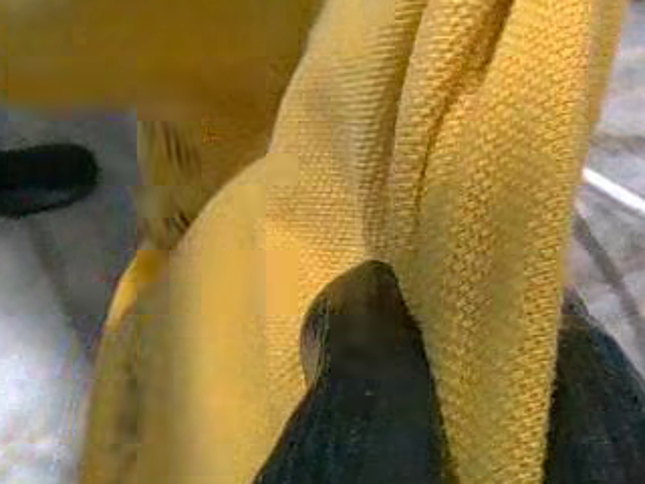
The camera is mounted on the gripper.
Q1. what depth is point 500,325 at
Reply in plain English.
A1. Around 0.065 m.

Q2. Next: point 637,285 or point 519,474, which is closer to the camera? Reply in plain English.
A2. Closer: point 519,474

Q3. For this image, determine the depth of point 551,444. Reply in plain English.
A3. Point 551,444 sits about 0.062 m away.

Q4. Is the camera more than 0.08 m away from point 281,297?
A4. Yes.

Q5. Work out how far point 462,238 is from point 458,418. Reply in plain English.
A5. The distance is about 0.015 m.

